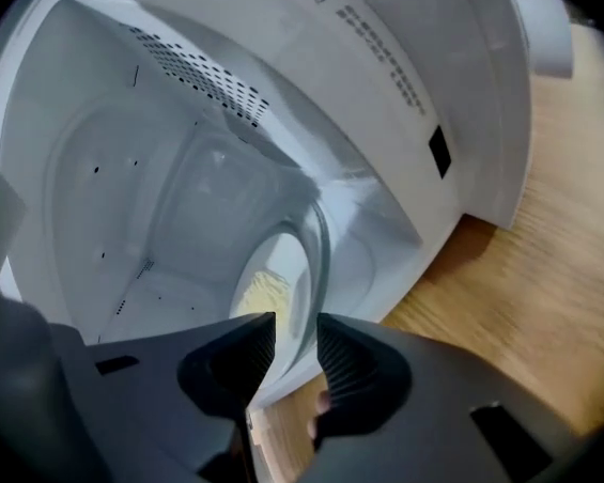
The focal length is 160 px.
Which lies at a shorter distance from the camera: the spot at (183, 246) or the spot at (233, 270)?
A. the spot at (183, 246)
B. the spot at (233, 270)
A.
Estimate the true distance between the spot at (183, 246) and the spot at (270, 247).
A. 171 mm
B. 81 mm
A.
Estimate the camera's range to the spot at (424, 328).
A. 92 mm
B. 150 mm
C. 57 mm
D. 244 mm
A.
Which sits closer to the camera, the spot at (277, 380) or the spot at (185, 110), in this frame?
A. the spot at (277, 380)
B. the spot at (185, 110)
A.
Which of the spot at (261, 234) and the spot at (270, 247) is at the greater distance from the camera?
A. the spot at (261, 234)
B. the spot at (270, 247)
A.
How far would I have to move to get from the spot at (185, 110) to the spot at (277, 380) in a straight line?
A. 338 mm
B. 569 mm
A.
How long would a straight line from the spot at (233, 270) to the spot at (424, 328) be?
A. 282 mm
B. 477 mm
A.
